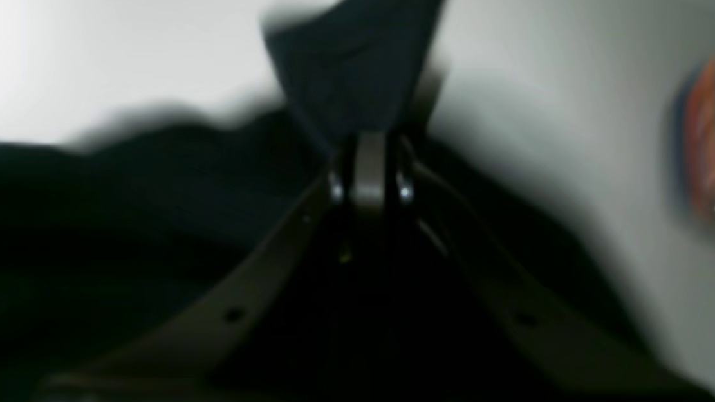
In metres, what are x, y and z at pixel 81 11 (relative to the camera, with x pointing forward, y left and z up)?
(0.175, 0.133, 0.092)

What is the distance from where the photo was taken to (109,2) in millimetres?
178

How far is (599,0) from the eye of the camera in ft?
0.783

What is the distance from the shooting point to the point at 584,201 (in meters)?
0.197

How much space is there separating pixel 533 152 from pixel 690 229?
0.115 meters

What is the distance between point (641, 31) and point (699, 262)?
0.165 meters

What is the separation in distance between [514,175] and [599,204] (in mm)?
56

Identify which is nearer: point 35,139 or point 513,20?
point 35,139

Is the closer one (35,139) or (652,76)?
(35,139)

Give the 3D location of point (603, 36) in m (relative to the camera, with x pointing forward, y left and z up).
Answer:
(0.230, -0.172, 0.115)

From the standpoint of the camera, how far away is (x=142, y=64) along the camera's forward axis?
173 millimetres

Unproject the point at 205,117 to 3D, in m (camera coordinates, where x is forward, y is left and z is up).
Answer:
(0.166, 0.070, 0.039)

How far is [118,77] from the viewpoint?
17.0 centimetres

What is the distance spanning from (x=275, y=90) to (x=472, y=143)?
0.356 feet

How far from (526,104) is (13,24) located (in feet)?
0.870

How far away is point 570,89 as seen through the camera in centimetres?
21.4

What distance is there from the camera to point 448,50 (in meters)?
0.205

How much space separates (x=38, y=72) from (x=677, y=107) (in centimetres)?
36.9

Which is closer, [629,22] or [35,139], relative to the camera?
[35,139]

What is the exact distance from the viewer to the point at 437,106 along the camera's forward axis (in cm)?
19.4

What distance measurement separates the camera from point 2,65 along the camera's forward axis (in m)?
0.163
